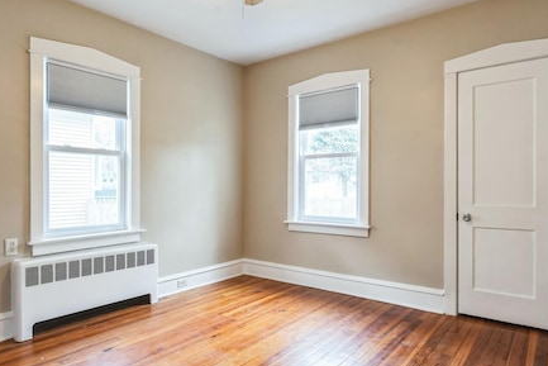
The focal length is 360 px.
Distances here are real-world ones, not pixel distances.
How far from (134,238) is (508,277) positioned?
11.2 feet

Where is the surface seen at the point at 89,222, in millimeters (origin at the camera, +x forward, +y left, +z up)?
(3270, 1731, -367)

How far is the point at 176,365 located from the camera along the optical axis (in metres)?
2.37

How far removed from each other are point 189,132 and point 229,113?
750mm

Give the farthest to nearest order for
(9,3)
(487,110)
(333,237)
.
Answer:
(333,237) → (487,110) → (9,3)

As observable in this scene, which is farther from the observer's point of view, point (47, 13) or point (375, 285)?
point (375, 285)

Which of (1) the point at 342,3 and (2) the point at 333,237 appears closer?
(1) the point at 342,3

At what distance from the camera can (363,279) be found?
3.94m

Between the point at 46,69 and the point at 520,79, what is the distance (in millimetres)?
3958

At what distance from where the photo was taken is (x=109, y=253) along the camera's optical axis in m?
3.23

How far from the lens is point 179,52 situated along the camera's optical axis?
13.4 feet

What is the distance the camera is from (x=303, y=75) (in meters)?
4.43

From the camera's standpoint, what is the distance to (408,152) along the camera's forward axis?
12.2 ft

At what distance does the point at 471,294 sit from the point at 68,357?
10.9 feet

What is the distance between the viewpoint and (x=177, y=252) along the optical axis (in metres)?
4.06

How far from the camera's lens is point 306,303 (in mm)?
3720

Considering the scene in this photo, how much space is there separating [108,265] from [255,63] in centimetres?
312

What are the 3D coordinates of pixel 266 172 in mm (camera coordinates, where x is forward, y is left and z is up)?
(4757, 114, 130)

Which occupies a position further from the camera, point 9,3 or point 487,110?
point 487,110

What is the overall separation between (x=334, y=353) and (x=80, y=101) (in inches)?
118

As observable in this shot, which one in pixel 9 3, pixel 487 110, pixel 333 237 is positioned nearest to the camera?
pixel 9 3

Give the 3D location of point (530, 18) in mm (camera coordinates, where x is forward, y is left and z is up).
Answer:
(3129, -2067, 1331)

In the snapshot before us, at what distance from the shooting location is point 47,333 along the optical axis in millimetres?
2782
